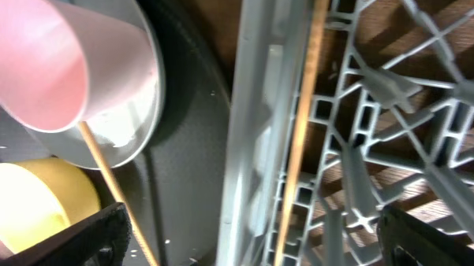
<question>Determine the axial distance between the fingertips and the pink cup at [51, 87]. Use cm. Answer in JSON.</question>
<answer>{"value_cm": 9.4}</answer>
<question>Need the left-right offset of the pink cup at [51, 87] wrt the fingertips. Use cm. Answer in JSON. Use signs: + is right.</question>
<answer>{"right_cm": -13.5}</answer>
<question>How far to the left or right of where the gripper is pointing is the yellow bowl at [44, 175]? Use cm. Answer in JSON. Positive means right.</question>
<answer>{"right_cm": -19.6}</answer>
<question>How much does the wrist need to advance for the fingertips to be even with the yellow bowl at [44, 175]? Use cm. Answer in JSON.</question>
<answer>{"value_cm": 12.5}</answer>
